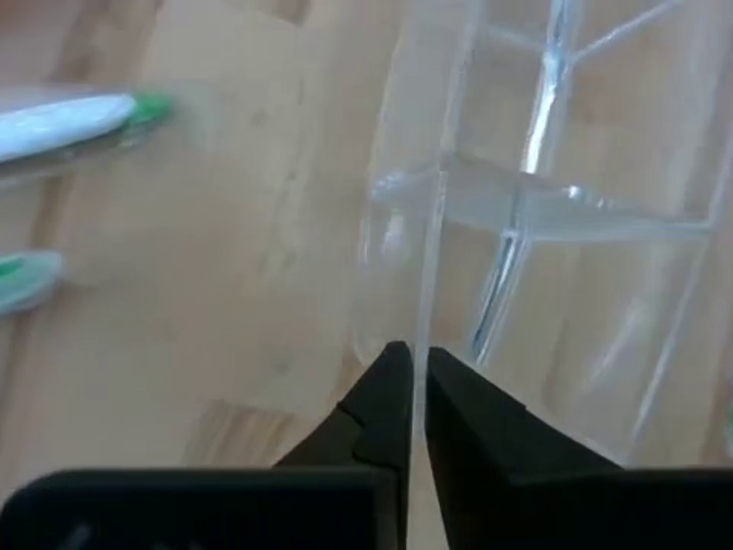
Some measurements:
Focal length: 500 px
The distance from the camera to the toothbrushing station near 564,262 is 20.0cm.
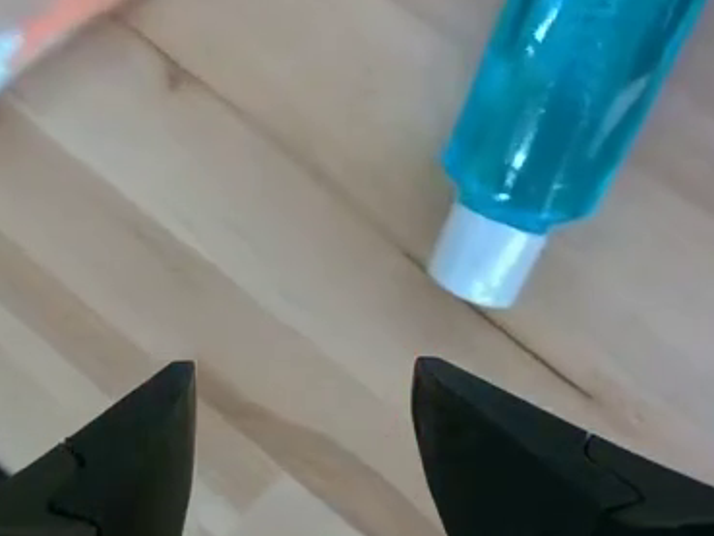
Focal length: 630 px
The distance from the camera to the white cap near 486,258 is 15.3cm.
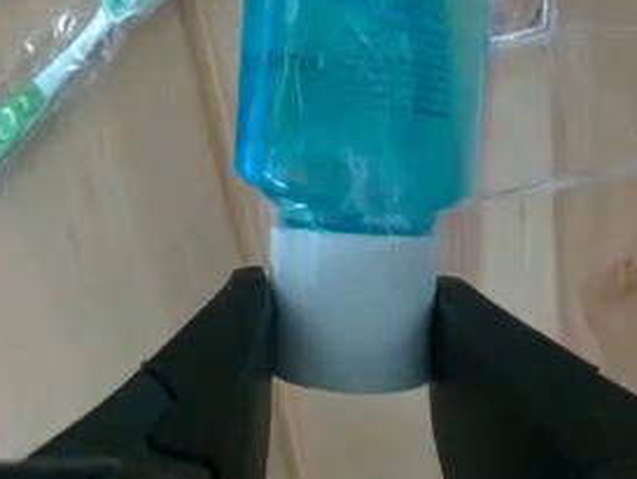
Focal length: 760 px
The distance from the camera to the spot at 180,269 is 24.9cm.
